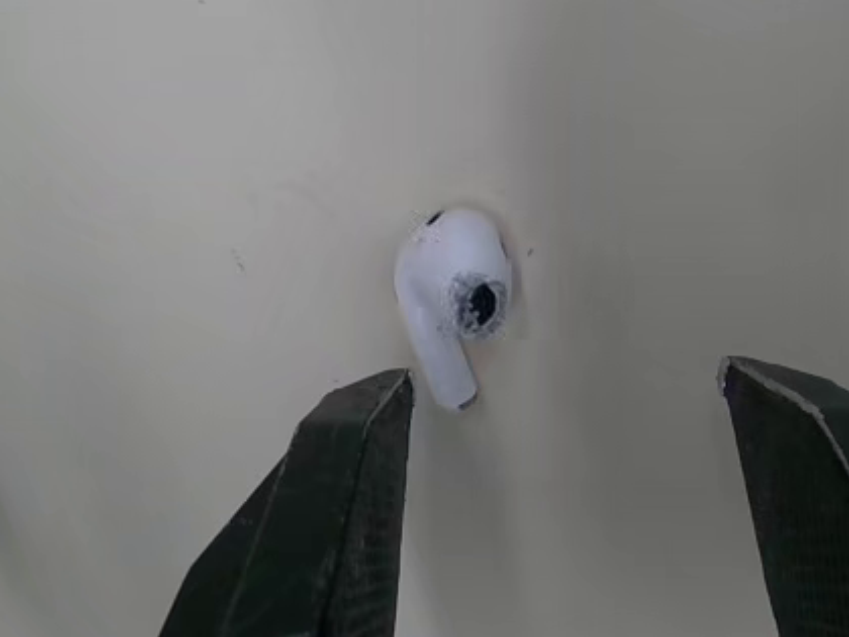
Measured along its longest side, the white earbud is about three centimetres.
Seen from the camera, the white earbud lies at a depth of eleven centimetres.
